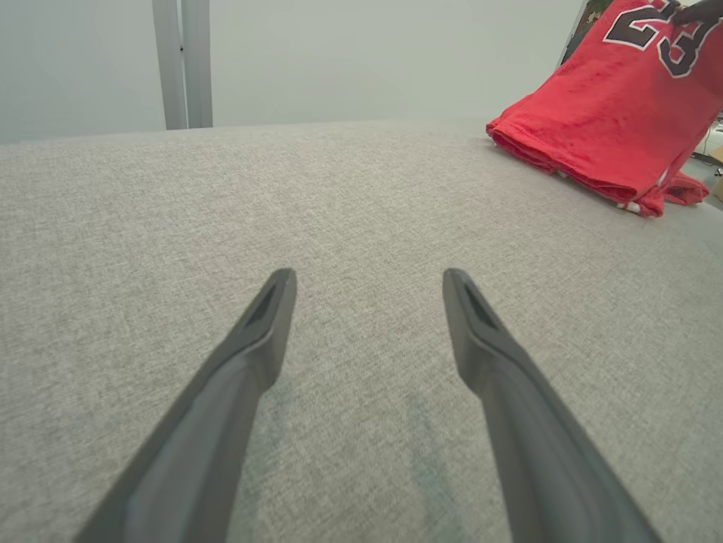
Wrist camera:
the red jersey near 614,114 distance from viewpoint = 33.7 cm.
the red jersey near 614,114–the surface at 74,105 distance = 63.9 cm.
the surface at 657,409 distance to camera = 15.2 cm.
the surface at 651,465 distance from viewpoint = 13.1 cm.
